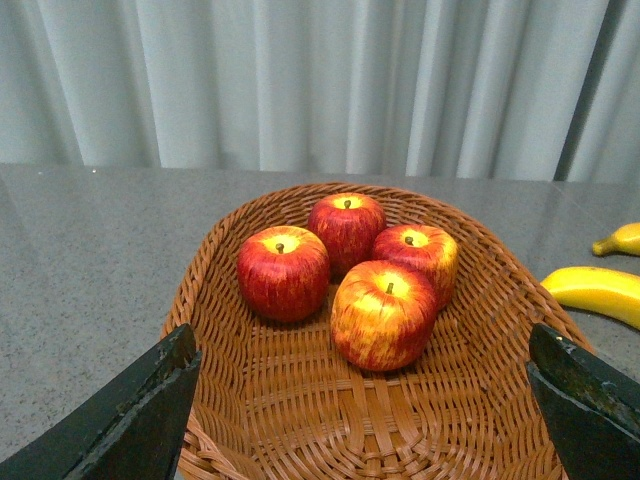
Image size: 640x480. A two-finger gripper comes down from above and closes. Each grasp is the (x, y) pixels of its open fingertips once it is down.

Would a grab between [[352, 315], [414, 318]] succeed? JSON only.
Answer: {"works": false, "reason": "too_narrow"}

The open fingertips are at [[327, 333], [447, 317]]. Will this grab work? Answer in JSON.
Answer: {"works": true}

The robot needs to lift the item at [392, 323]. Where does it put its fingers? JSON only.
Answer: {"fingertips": [[323, 315], [442, 318]]}

